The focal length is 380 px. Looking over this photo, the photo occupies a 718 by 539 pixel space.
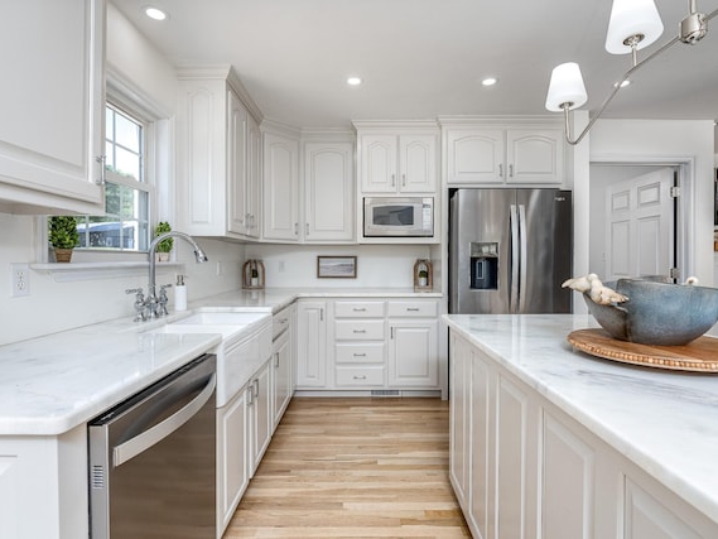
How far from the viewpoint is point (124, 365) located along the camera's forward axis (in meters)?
1.06

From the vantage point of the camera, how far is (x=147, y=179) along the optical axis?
229 cm

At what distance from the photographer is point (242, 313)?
2.29m

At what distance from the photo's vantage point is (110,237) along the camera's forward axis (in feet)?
6.44

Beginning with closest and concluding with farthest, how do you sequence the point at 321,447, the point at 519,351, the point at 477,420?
the point at 519,351 → the point at 477,420 → the point at 321,447

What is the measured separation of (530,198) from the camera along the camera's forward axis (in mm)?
2954

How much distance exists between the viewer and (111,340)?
1.39 metres

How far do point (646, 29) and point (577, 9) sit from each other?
3.23 ft

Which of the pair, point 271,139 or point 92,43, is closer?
point 92,43

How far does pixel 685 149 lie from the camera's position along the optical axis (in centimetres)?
331

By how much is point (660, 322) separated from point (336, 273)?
9.90 ft

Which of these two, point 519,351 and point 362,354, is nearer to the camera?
point 519,351

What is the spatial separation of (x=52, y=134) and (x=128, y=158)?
1151 mm

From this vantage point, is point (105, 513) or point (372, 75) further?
point (372, 75)

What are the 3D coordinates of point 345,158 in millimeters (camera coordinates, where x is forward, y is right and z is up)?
(3561, -128, 1035)

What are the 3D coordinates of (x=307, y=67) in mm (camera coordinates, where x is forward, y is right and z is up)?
(2399, -324, 1267)

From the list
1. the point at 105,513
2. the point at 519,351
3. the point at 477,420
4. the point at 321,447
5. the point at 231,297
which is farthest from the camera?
the point at 231,297

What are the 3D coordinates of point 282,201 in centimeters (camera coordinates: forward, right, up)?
(342, -69, 61)

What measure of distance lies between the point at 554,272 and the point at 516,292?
33cm

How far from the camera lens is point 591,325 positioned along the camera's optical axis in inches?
65.4

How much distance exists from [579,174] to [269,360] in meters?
2.79

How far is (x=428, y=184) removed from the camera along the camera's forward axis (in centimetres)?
333

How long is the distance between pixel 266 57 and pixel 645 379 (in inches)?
94.4
